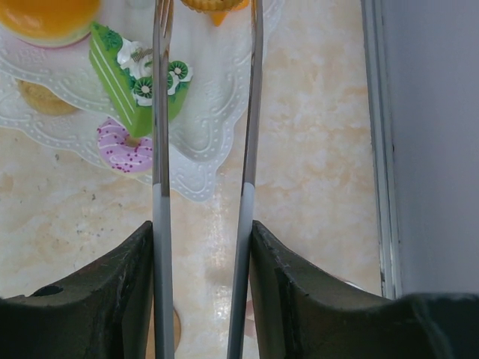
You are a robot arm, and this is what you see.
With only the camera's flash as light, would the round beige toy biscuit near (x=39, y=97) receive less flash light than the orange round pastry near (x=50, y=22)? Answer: yes
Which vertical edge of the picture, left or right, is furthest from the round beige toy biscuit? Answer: right
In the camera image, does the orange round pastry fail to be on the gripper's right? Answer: yes
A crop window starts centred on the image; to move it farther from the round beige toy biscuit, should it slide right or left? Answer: right
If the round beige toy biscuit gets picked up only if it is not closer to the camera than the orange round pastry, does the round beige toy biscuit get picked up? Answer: yes
